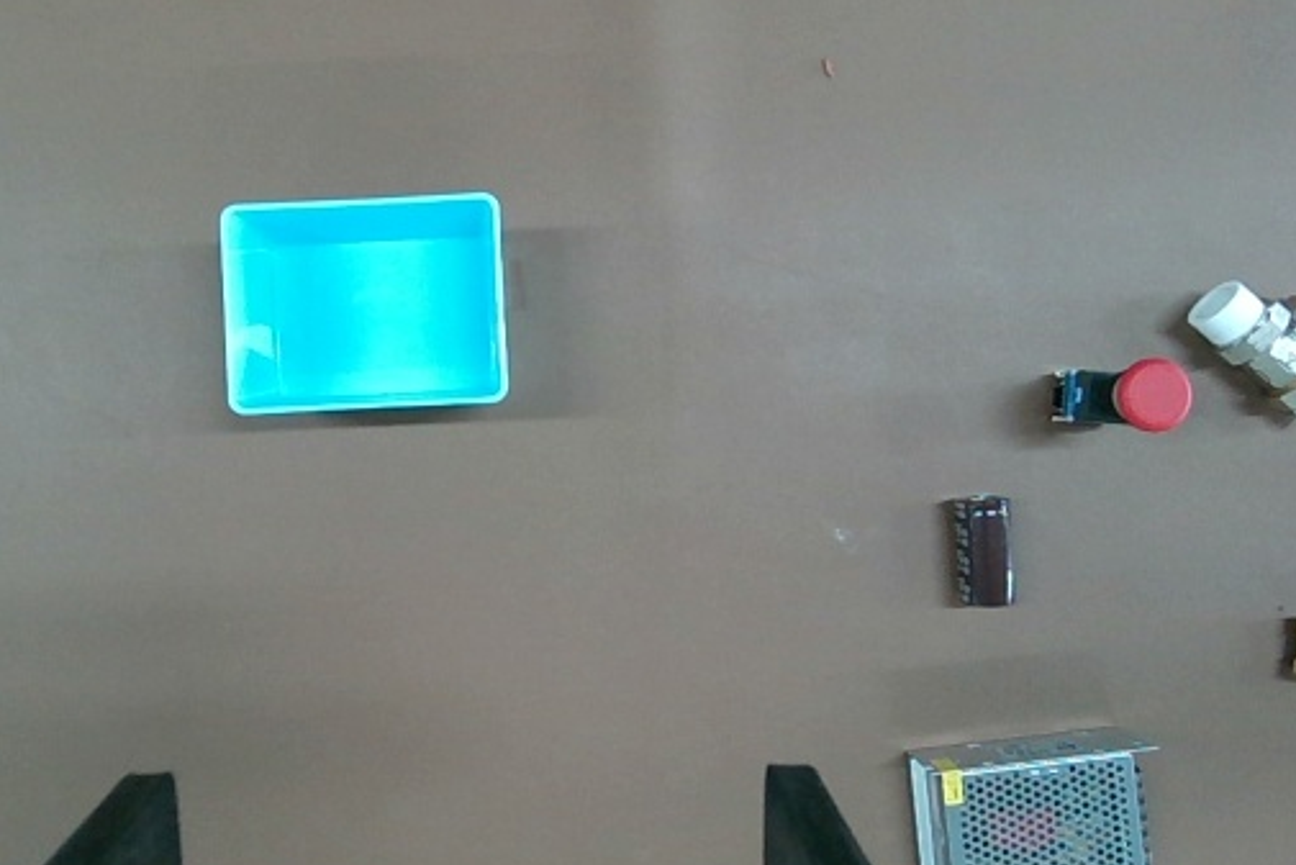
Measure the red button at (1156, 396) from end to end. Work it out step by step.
Real size: about 4.1 cm
Edge pixels: (1115, 396), (1192, 396)
Apparent size = 1192 - 1115 = 77 px
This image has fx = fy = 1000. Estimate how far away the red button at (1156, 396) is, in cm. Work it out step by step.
Depth = focal length * real size / apparent size = 1000 * 4.1 / 77 = 53.2 cm
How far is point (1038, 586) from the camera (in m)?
0.583
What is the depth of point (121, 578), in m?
0.574
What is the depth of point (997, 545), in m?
0.564
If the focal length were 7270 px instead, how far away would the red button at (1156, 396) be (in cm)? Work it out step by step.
Depth = focal length * real size / apparent size = 7270 * 4.1 / 77 = 387.1 cm
